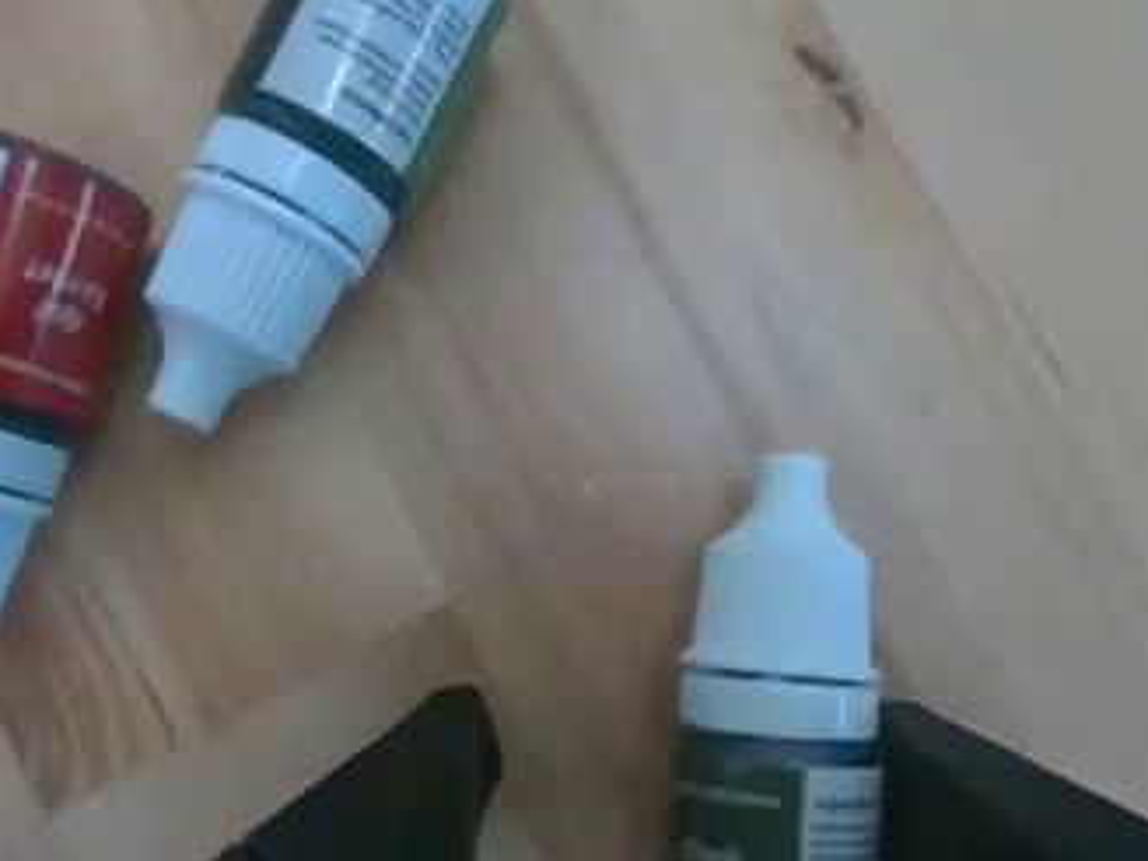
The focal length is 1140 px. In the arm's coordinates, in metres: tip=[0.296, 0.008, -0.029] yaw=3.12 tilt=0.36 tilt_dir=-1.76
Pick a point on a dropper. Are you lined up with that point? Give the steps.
Dropper: at (778, 754)
Going straight down, the gripper lands at: (670, 742)
Offset right in the image ≈ 0.005 m
Offset up in the image ≈ 0.002 m
Image right, in the arm's axes = (cos(yaw), sin(yaw)) = (cos(3.12), sin(3.12)) = (-1.000, 0.022)
Image up, in the arm's axes = (-sin(yaw), cos(yaw)) = (-0.022, -1.000)
Move = offset right · image right + offset up · image up = 0.005 · (-1.000, 0.022) + 0.002 · (-0.022, -1.000) = (-0.005, -0.002) m
New position = tip + move = (0.296, 0.008) + (-0.005, -0.002) = (0.291, 0.006) m
Distance to move = √((-0.005)² + (-0.002)²) = 0.005 m
Lined up (within 0.02 m)? 0.005 < 0.02, so yes
